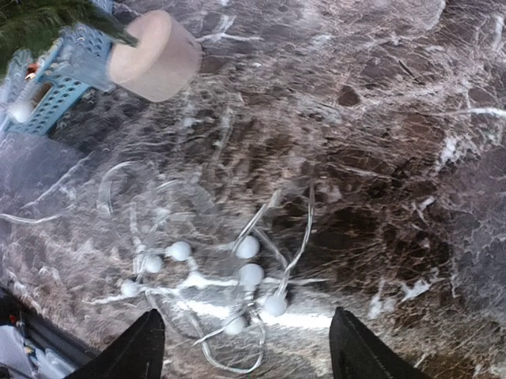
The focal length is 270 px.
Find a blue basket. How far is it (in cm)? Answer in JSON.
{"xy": [73, 66], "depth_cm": 22.7}
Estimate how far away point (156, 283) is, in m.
0.222
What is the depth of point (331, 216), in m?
0.168
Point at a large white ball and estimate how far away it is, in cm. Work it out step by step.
Location: (248, 249)
Edge pixels: (240, 243), (256, 254)
Size in pixels = √((256 − 240)² + (254 − 243)²) = 19 px
Real size ≈ 1.4 cm
Depth = focal length × real size ÷ size in pixels = 270 × 1.4 ÷ 19 = 19.9 cm
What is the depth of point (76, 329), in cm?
27.6
